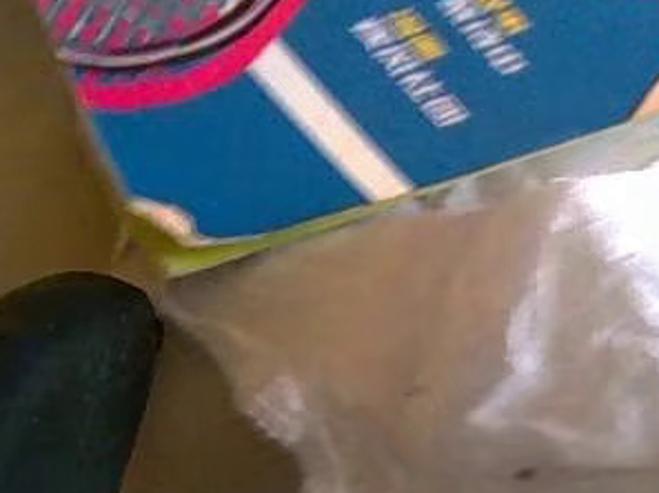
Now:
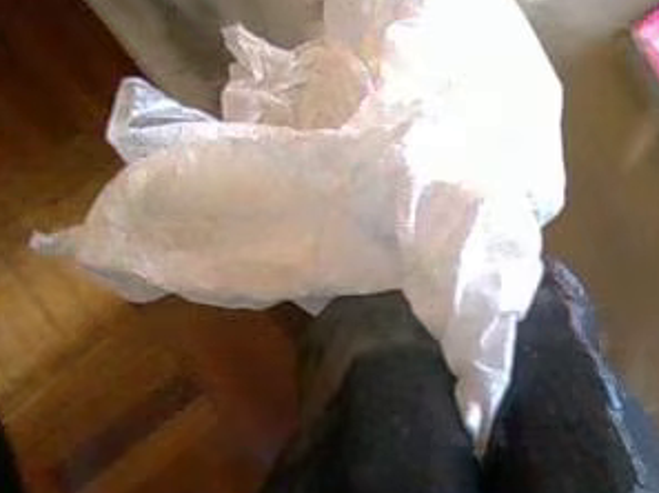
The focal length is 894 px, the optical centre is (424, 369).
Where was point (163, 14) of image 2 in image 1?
out of view
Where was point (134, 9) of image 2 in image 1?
out of view
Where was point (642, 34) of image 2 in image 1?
out of view
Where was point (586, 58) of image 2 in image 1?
out of view
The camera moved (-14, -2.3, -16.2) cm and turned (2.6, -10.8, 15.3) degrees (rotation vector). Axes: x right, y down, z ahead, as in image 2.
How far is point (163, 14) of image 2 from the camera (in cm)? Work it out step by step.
In image 1: out of view, so can't triangulate
Estimated depth: about 40.2 cm
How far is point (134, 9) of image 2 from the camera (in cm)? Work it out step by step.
In image 1: out of view, so can't triangulate
Estimated depth: about 41.5 cm
